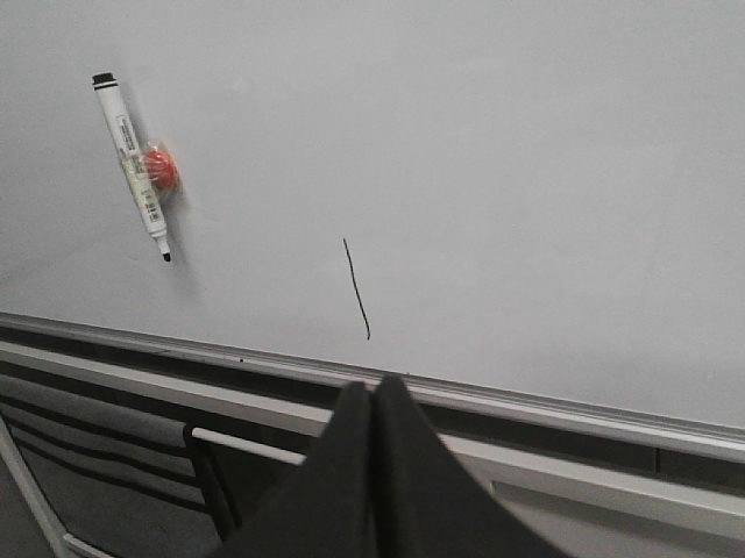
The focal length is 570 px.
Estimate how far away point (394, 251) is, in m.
0.352
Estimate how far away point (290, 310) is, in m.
0.420
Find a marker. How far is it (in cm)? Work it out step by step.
Position in the image: (105, 84)
Edge pixels: (101, 73), (168, 260)
Size in the image = sqrt((168 - 101)^2 + (260 - 73)^2) = 199 px
True size: about 13.6 cm
Distance from the camera = focal length * true size / size in the image = 570 * 13.6 / 199 = 39.0 cm
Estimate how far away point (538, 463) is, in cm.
37.1
